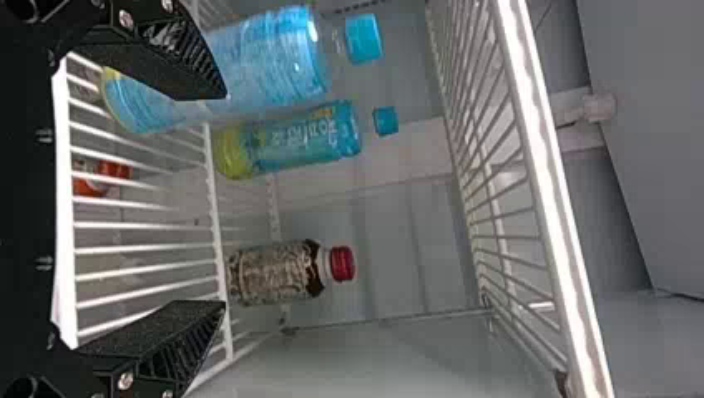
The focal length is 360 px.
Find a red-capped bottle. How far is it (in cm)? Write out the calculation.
Position in the image: (279, 272)
Edges: (228, 281), (353, 262)
Apparent size = sqrt((353 - 228)^2 + (281 - 262)^2) = 126 px
True size ≈ 13.1 cm
Depth = focal length * true size / apparent size = 360 * 13.1 / 126 = 37.4 cm
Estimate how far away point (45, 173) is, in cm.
8.2
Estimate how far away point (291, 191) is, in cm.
55.1
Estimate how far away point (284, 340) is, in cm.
46.3
